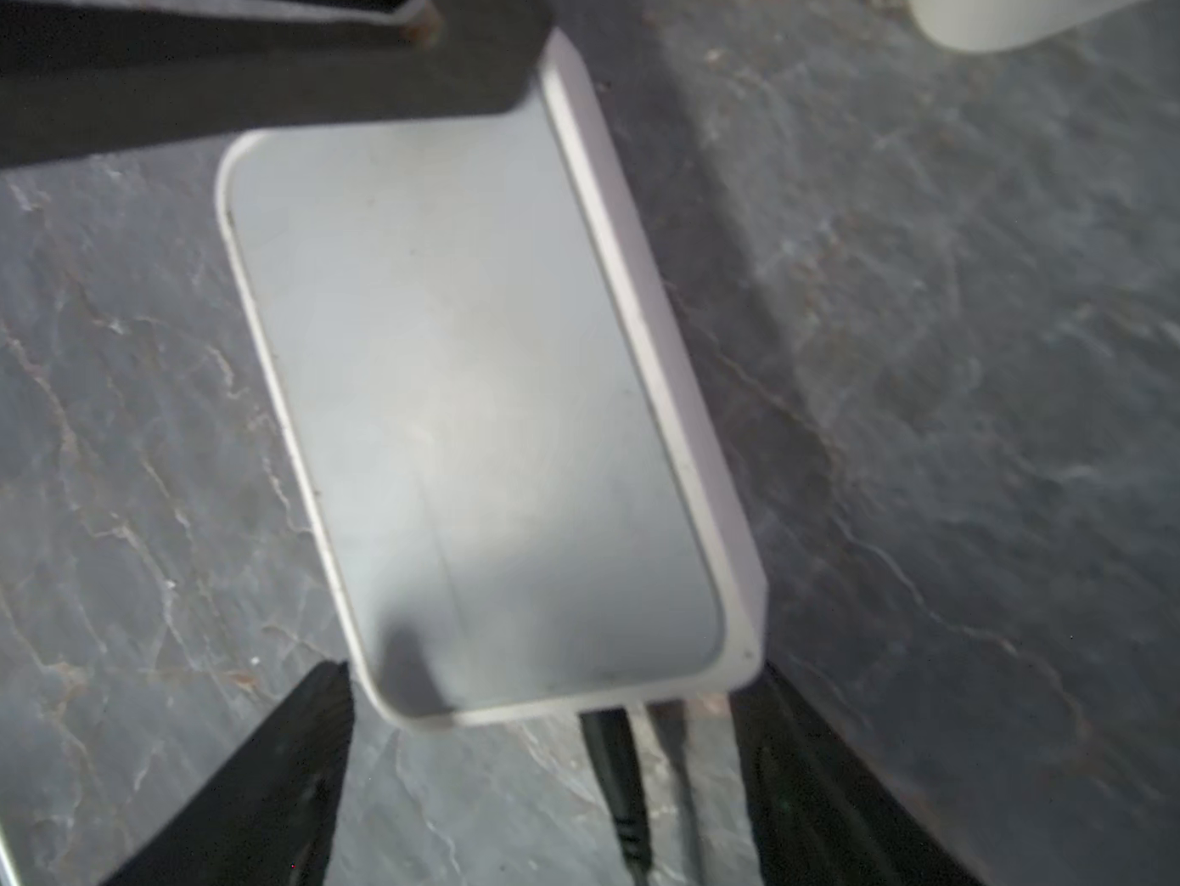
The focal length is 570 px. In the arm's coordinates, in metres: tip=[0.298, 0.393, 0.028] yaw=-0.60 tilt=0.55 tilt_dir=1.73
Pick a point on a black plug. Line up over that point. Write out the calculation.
Black plug: pixel (615, 759)
Going straight down, the gripper lands at: (535, 694)
Gap right in the image ≈ 0.011 m
Gap up in the image ≈ -0.013 m
Image right, in the arm's axes = (cos(yaw), sin(yaw)) = (cos(-0.60), sin(-0.60)) = (0.825, -0.565)
Image up, in the arm's axes = (-sin(yaw), cos(yaw)) = (0.565, 0.825)
Move = gap right * image right + gap up * image up = 0.011 * (0.825, -0.565) + (-0.013) * (0.565, 0.825) = (0.002, -0.017) m
New position = tip + move = (0.298, 0.393) + (0.002, -0.017) = (0.300, 0.376) m
Length of the move = sqrt(0.002^2 + (-0.017)^2) = 0.017 m
Lined up before the move (within 0.02 m)? 0.017 < 0.02, so yes
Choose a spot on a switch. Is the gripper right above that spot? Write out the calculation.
Switch: pixel (476, 423)
Going straight down, the gripper lands at: (535, 694)
Gap right in the image ≈ -0.007 m
Gap up in the image ≈ 0.044 m
Image right, in the arm's axes = (cos(yaw), sin(yaw)) = (cos(-0.60), sin(-0.60)) = (0.825, -0.565)
Image up, in the arm's axes = (-sin(yaw), cos(yaw)) = (0.565, 0.825)
Move = gap right * image right + gap up * image up = -0.007 * (0.825, -0.565) + 0.044 * (0.565, 0.825) = (0.019, 0.040) m
New position = tip + move = (0.298, 0.393) + (0.019, 0.040) = (0.317, 0.433) m
Length of the move = sqrt(0.019^2 + 0.040^2) = 0.044 m
Lined up (within 0.02 m)? 0.044 >= 0.02, so no
